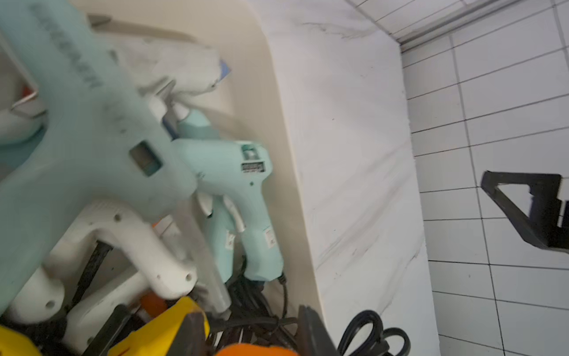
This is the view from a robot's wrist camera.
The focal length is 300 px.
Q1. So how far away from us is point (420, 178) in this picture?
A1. around 72.7cm

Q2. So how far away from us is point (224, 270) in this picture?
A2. around 23.1cm

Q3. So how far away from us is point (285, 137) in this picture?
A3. around 27.0cm

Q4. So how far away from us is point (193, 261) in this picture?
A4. around 20.5cm

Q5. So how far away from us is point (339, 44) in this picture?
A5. around 52.3cm

